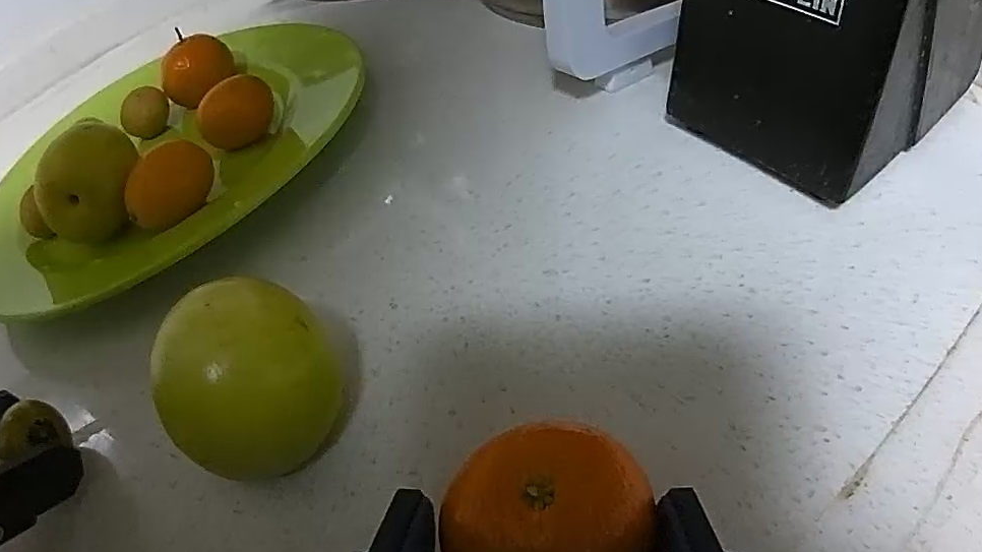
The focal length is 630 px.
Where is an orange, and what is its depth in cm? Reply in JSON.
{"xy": [548, 514], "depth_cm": 10.5}
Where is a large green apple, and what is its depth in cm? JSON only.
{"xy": [243, 363], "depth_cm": 12.6}
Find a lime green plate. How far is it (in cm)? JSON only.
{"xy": [17, 276], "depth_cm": 19.7}
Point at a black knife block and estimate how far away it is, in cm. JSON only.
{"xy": [825, 42], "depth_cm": 16.8}
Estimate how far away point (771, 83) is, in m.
0.192
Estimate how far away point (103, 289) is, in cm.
17.3
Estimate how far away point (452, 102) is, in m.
0.263
